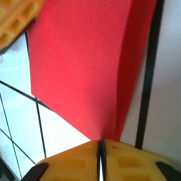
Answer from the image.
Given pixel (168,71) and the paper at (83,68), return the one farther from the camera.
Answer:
paper at (83,68)
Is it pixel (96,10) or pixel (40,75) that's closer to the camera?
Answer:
pixel (96,10)
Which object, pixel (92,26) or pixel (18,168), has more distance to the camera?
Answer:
pixel (18,168)
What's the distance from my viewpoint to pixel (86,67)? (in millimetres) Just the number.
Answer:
80
